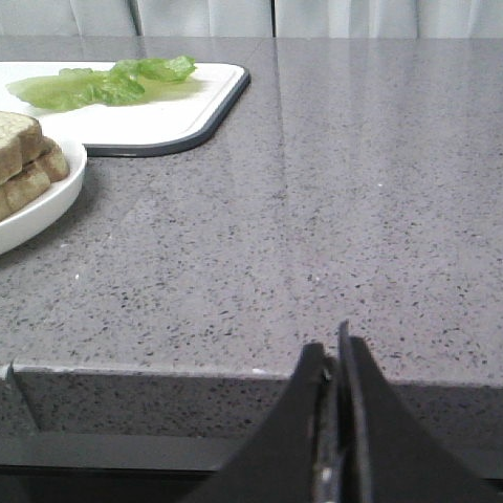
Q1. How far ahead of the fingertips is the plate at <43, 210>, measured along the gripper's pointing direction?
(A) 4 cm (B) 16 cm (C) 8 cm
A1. (B)

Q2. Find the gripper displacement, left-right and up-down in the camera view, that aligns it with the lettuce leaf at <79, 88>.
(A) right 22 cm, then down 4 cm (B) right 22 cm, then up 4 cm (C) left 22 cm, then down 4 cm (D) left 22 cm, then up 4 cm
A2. (D)

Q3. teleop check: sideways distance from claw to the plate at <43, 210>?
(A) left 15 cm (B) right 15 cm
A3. (A)

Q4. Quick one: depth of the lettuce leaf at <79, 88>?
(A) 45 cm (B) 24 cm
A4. (A)

